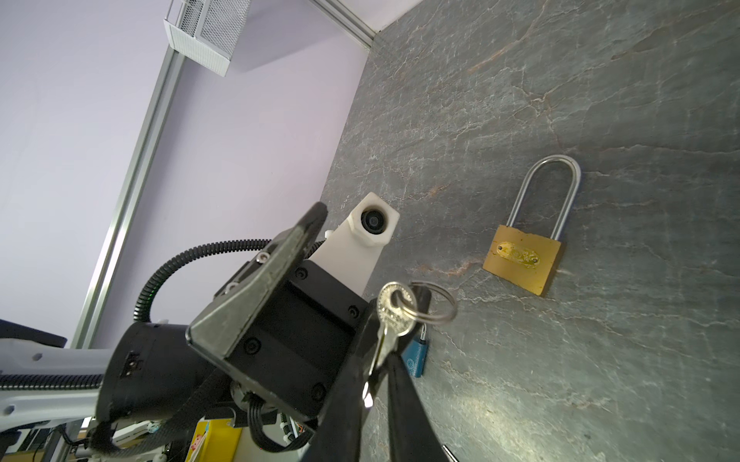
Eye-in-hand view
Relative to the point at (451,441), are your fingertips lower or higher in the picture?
higher

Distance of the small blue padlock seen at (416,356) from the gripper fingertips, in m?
about 0.225 m

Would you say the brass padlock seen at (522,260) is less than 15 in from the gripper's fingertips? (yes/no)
yes

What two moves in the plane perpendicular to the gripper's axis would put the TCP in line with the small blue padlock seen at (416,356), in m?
right by 0.050 m, then down by 0.172 m

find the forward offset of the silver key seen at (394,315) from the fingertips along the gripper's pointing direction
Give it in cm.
about 0.9 cm

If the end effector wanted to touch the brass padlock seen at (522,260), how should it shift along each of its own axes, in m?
right by 0.132 m, then down by 0.043 m, then forward by 0.126 m

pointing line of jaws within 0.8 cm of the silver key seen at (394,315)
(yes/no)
no

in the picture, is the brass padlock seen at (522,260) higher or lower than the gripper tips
higher

